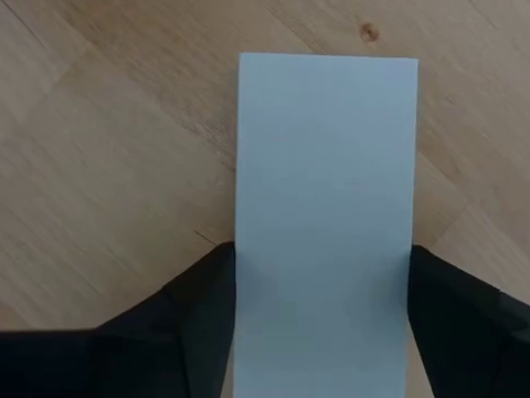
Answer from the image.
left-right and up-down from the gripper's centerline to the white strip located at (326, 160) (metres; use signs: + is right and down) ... 0.00, -0.03
